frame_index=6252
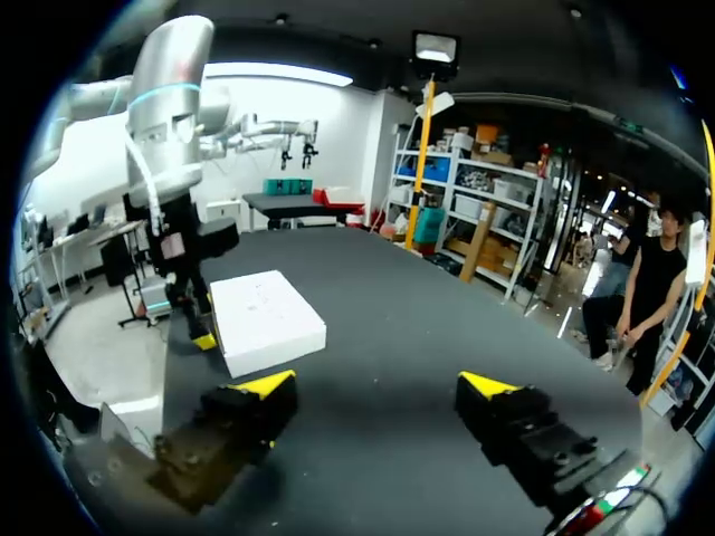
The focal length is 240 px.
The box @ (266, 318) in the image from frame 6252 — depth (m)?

~0.30 metres

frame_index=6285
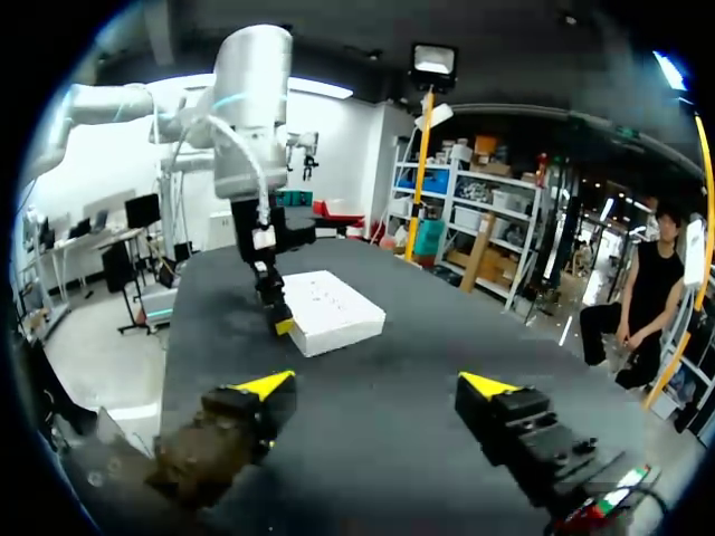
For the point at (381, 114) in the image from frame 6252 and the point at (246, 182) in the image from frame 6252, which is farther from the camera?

the point at (381, 114) in the image from frame 6252

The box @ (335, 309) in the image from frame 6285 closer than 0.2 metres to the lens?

no

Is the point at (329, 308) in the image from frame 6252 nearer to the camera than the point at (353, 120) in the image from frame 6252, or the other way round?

the point at (329, 308) in the image from frame 6252

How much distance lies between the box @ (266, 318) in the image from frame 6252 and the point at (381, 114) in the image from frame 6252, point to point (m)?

~3.74 metres

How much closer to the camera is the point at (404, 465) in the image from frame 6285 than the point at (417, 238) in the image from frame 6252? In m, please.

2.69 metres

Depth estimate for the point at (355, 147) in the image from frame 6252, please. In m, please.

~3.21 metres

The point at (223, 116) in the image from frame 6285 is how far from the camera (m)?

~0.16 metres

